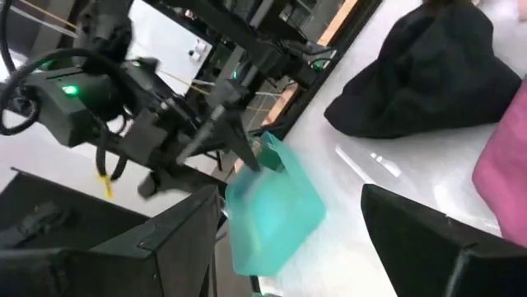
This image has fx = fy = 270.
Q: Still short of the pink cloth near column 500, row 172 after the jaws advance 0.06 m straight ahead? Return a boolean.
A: True
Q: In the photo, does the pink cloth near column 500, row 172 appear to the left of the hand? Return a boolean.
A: False
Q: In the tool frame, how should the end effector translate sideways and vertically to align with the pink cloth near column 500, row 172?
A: Right by 0.193 m and down by 0.044 m
